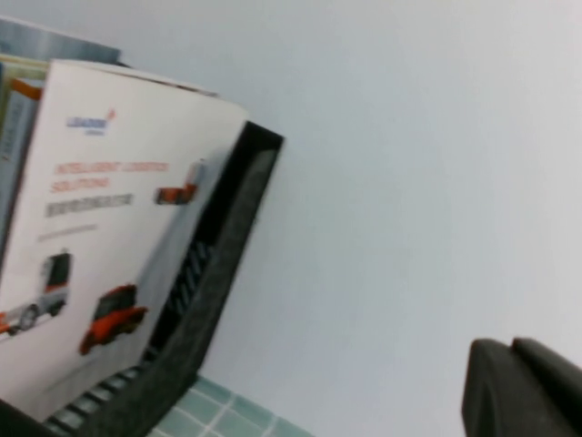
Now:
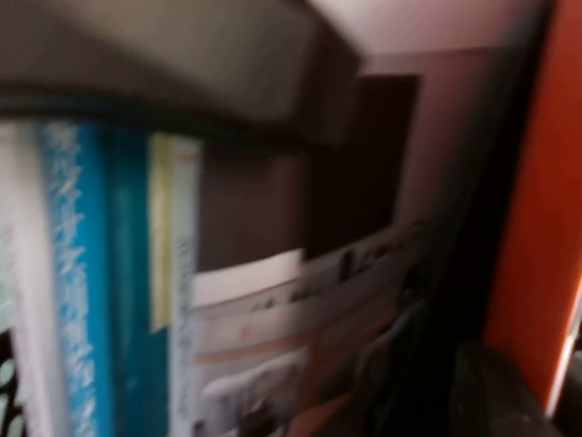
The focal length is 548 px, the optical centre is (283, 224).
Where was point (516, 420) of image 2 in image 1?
on the gripper
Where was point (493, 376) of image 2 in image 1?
on the gripper
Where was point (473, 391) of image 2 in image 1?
on the gripper
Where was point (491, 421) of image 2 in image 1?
on the gripper
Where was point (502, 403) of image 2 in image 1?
on the gripper
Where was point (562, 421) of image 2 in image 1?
on the gripper
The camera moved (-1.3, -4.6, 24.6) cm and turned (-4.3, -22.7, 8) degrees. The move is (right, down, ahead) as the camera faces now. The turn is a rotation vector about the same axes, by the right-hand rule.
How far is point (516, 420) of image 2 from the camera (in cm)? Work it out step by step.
Match in image 1: it moves with the camera, so can't triangulate
Depth by eye ≈ 8.1 cm
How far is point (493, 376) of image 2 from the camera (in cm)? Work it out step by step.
Match in image 1: it moves with the camera, so can't triangulate
Depth by eye ≈ 9.4 cm
